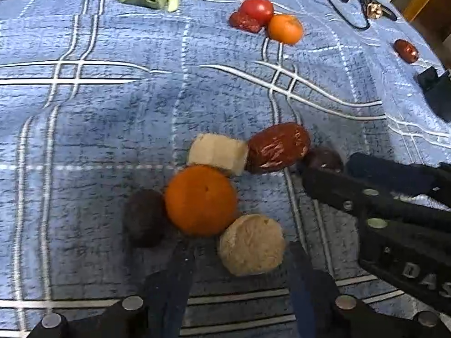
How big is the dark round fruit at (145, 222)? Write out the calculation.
Physical size ≈ 2.7 cm
Edges: (145, 189), (145, 247)
Size in the image = 247 - 189 = 58 px
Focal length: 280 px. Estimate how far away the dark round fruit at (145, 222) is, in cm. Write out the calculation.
Depth = focal length · physical size / size in the image = 280 · 2.7 / 58 = 13.0 cm
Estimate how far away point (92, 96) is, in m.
0.133
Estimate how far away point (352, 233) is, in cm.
16.8
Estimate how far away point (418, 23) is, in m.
3.211
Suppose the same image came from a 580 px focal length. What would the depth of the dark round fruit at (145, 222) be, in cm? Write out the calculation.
Depth = focal length · physical size / size in the image = 580 · 2.7 / 58 = 27.0 cm
